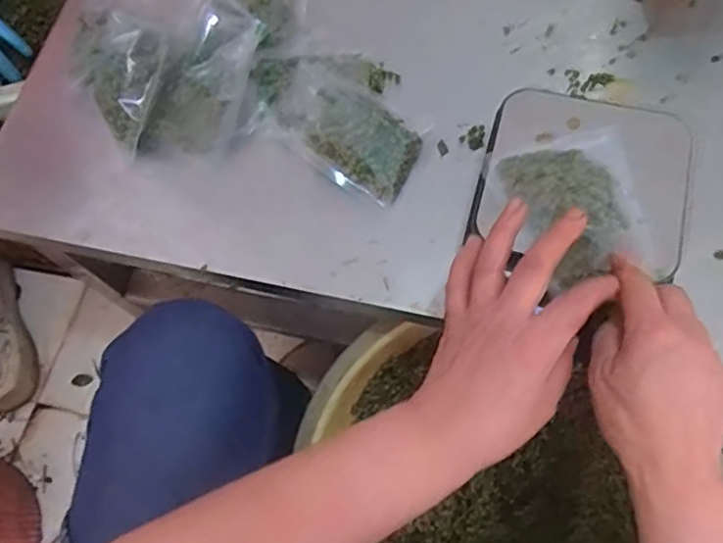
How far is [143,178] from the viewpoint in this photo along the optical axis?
57.7 centimetres

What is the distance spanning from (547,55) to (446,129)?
12.7cm

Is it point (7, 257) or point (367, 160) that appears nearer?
point (367, 160)

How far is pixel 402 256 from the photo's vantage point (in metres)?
0.523

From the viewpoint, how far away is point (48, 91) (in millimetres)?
608

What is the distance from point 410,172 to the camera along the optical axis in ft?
1.831

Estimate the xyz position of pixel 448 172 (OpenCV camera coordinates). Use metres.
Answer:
(0.076, -0.086, 0.559)

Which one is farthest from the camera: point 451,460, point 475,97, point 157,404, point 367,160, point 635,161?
point 475,97

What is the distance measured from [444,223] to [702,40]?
308mm

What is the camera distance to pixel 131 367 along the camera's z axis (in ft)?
1.483

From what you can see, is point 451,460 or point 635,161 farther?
point 635,161

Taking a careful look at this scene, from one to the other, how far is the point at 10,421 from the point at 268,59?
725 mm

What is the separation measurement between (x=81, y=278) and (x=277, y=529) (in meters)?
0.862

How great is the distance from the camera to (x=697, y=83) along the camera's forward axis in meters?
0.578

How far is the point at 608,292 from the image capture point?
395 mm

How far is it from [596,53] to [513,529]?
0.469 metres

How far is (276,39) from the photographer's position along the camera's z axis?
60.1cm

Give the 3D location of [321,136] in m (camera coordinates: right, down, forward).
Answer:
(-0.033, -0.114, 0.540)

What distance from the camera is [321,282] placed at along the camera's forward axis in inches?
20.40

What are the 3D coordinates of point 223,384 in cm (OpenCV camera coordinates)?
(-9.5, 7.8, 44.4)

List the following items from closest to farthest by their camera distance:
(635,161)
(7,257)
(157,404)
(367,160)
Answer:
1. (157,404)
2. (635,161)
3. (367,160)
4. (7,257)

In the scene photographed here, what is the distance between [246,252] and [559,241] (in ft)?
0.864

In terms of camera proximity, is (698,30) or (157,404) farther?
(698,30)
